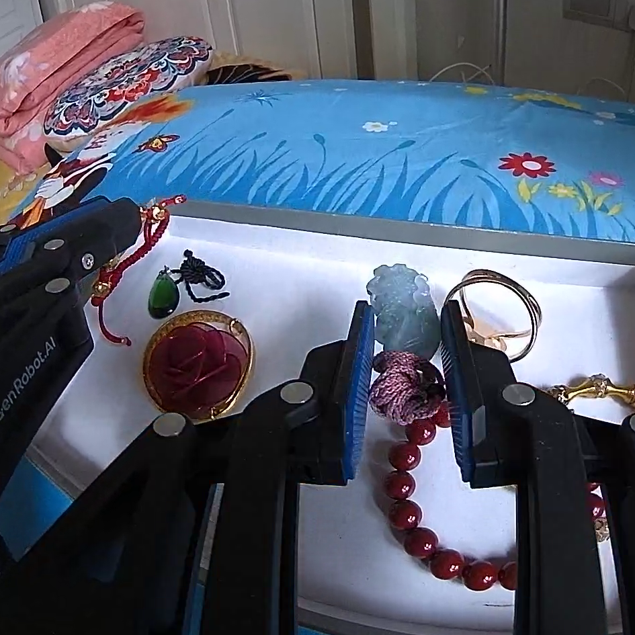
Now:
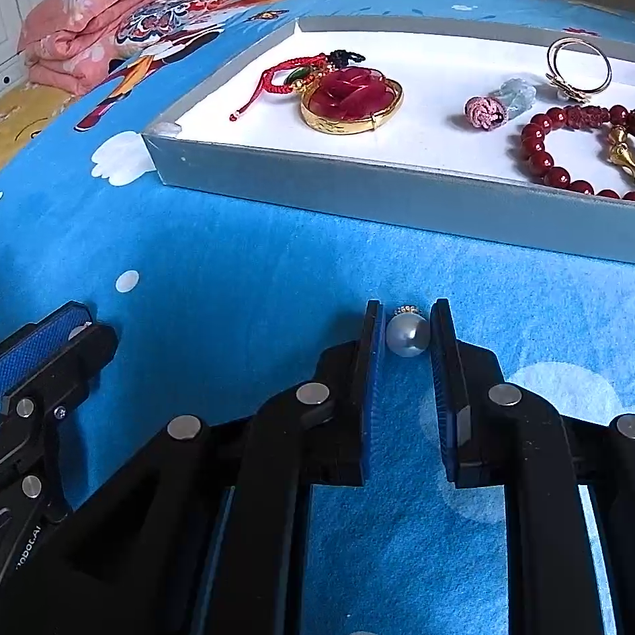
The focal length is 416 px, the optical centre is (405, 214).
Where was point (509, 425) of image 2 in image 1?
on the gripper
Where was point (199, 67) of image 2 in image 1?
hidden
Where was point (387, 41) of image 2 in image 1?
[252, 240]
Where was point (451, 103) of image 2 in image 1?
hidden
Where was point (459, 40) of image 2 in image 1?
[339, 242]
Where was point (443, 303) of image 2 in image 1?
out of view
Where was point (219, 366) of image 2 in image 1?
out of view
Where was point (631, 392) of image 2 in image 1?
out of view
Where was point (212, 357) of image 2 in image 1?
out of view
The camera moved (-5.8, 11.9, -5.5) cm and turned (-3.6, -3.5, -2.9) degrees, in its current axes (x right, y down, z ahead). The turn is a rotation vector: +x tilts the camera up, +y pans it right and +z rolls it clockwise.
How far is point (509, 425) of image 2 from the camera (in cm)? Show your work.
In image 1: it moves with the camera, so can't triangulate
Depth by eye ≈ 7.1 cm
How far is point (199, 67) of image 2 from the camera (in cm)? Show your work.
In image 1: hidden, so can't triangulate
Depth by eye ≈ 32.0 cm
